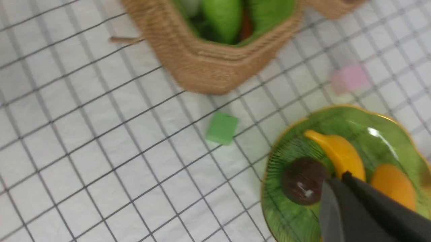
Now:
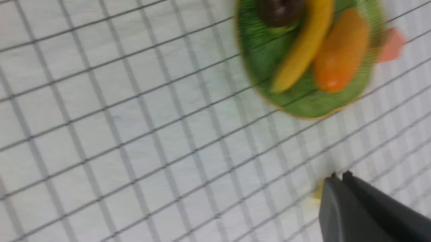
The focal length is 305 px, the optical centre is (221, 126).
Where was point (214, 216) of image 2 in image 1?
out of view
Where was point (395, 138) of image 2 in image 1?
out of view
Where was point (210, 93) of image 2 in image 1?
out of view
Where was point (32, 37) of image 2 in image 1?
out of view
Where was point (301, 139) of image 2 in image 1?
out of view
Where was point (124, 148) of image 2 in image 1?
out of view
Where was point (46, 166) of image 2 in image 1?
out of view
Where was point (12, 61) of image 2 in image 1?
out of view
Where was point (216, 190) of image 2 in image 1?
out of view
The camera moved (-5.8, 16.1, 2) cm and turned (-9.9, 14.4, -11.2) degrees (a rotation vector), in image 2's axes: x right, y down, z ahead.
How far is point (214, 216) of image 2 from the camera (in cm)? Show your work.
In image 1: out of view, so can't triangulate
Estimated depth ≈ 42.6 cm
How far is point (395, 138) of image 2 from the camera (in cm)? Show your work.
In image 1: out of view, so can't triangulate
Estimated depth ≈ 56.8 cm
